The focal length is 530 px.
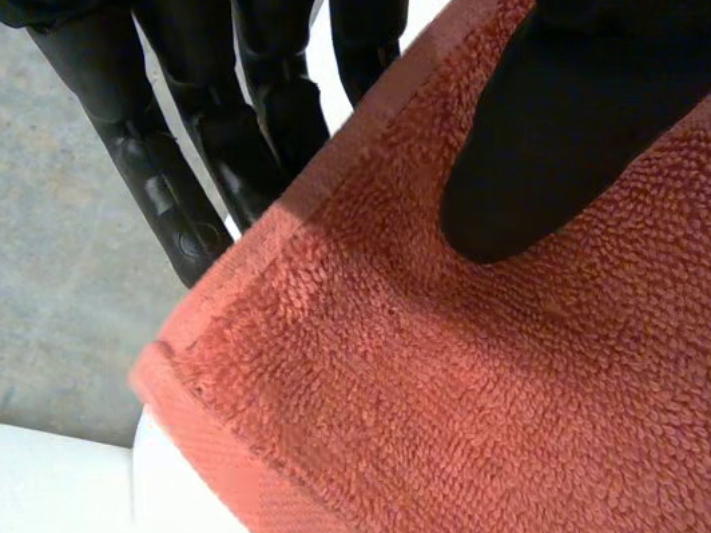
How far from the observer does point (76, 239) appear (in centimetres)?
53.4

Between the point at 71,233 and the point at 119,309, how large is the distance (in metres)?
0.095

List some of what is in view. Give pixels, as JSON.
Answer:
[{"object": "towel", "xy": [479, 421]}]

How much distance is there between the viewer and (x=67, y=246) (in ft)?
1.745

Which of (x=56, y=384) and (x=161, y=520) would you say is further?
(x=56, y=384)

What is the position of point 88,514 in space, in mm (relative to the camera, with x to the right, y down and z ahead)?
(-240, 224, 458)

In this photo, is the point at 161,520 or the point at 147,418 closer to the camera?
the point at 161,520

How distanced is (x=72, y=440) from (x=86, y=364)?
0.276ft

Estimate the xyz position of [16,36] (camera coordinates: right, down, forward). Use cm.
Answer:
(-30.9, -21.0, 47.4)

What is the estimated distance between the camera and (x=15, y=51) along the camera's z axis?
0.476m

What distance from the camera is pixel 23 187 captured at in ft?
1.652

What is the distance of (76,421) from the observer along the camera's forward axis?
577 mm

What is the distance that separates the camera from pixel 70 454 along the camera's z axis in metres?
0.532

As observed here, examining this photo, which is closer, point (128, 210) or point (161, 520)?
point (161, 520)

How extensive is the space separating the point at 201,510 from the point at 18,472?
9.94 inches

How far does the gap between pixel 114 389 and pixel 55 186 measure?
0.232 meters

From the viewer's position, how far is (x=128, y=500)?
497mm

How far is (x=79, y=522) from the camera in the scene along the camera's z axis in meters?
0.443
